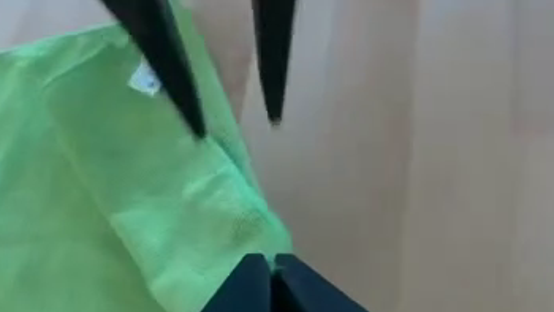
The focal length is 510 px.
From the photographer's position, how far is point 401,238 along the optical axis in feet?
0.816

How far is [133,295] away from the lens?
0.868 feet

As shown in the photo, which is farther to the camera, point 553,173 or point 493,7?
point 493,7

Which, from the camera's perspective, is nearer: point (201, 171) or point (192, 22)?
point (201, 171)

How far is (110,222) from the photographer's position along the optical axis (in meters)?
0.287

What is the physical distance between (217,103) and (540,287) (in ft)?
0.614

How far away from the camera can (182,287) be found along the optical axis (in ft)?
0.853

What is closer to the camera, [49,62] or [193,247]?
[193,247]

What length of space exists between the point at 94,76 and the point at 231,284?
0.926 ft

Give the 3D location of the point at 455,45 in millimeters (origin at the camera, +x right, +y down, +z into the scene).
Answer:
(92, -57, 286)

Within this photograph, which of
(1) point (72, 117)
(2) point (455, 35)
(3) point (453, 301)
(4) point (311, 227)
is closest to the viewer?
(3) point (453, 301)

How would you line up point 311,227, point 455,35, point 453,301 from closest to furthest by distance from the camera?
point 453,301 → point 311,227 → point 455,35

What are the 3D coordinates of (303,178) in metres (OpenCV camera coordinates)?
(0.013, 0.012, 0.272)

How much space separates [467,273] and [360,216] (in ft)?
0.178

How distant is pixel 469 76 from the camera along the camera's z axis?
0.276 m

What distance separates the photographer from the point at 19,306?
0.276m

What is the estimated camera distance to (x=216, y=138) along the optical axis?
293 mm

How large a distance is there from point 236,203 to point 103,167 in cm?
9.0

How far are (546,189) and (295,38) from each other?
0.507 ft

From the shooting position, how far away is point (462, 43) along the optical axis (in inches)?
11.23

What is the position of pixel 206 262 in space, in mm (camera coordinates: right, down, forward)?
(-37, 56, 264)

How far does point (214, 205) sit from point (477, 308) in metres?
0.136

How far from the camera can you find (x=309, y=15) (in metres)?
0.316
